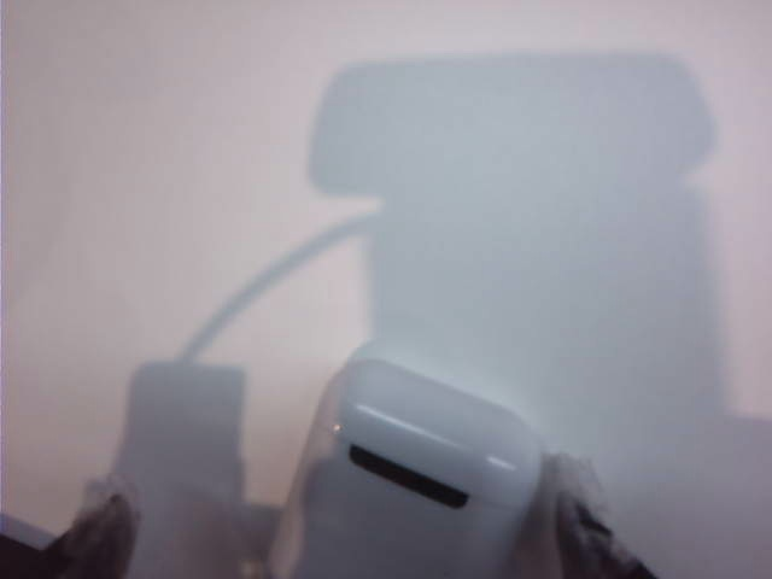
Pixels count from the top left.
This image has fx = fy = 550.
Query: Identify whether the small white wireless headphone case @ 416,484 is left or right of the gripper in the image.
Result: right
